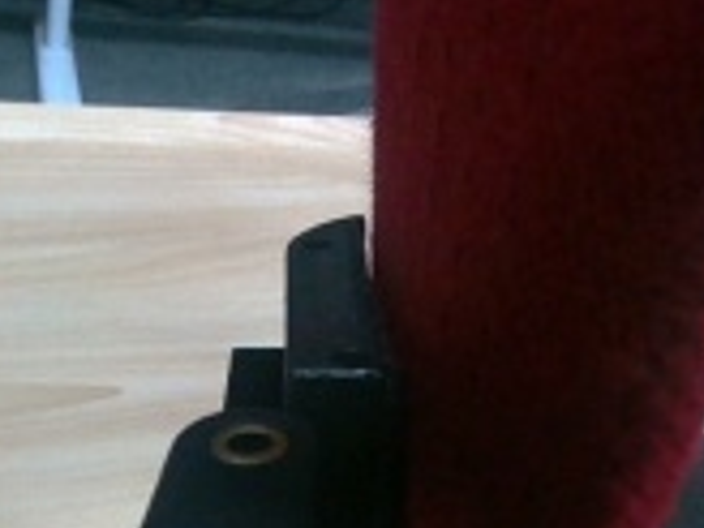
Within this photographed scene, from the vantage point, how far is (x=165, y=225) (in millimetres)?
401

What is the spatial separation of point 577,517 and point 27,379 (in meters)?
0.281

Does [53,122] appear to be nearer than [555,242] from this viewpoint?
No

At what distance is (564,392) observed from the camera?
6.2cm

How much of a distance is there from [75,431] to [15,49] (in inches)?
59.84

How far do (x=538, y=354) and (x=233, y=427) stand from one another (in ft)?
0.086

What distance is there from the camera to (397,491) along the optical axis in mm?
84

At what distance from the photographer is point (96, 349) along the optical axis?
0.333 metres

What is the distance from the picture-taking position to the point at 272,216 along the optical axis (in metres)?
0.427

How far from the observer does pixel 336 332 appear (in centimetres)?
8.7

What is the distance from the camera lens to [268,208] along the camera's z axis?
17.02 inches

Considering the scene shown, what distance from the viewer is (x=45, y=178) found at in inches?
15.96

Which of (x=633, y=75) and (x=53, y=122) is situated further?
(x=53, y=122)

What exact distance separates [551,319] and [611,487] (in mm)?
12

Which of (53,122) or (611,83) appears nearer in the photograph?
(611,83)

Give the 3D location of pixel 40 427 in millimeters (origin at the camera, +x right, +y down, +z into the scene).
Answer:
(-102, 54, 300)

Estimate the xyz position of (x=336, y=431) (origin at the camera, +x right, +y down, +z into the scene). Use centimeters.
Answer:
(-0.1, 1.5, 8.1)

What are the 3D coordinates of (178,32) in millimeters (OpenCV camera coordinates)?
(-351, -467, 1866)

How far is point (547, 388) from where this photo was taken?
0.063 metres

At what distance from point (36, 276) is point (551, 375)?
0.322m

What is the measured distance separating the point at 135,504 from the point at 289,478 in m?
0.234
